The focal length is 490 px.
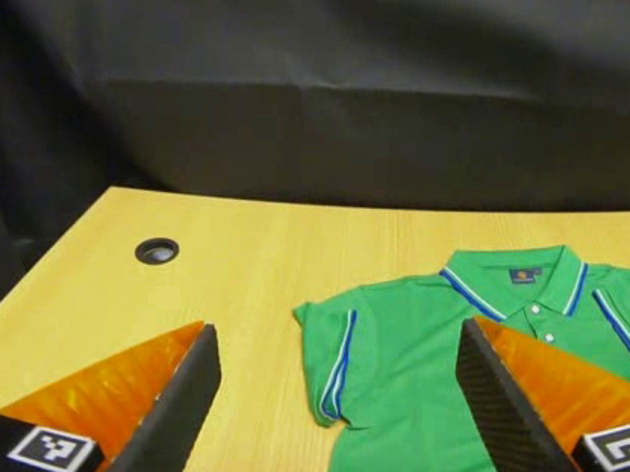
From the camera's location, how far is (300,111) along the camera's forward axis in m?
0.274

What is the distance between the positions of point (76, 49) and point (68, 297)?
17.3 centimetres

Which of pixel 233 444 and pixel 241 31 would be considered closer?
pixel 233 444

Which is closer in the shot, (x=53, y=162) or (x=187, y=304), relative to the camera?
(x=187, y=304)

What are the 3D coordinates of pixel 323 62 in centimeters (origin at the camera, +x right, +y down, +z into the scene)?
(0.4, -10.9, 25.3)

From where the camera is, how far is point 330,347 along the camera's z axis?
8.27 inches

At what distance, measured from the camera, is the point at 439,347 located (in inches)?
8.20

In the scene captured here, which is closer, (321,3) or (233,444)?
(233,444)

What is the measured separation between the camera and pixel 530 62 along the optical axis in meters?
0.239

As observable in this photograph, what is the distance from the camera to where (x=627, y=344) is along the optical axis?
196 millimetres

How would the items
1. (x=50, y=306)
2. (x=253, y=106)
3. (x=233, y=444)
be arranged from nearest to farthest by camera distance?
(x=233, y=444)
(x=50, y=306)
(x=253, y=106)

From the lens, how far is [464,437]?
0.167 meters

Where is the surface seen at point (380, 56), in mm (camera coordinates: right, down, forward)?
(36, -111, 247)

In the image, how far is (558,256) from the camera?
0.256 meters

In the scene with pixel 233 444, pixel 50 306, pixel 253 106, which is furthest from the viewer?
pixel 253 106

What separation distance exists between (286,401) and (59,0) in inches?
11.11

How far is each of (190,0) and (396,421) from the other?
10.19 inches

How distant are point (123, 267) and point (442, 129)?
0.672 feet

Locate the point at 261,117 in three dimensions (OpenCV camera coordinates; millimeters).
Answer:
(-33, -79, 279)

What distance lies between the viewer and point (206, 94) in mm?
272

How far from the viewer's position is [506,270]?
25.3cm

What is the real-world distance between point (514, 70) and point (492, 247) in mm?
118

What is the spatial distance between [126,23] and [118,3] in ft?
0.048
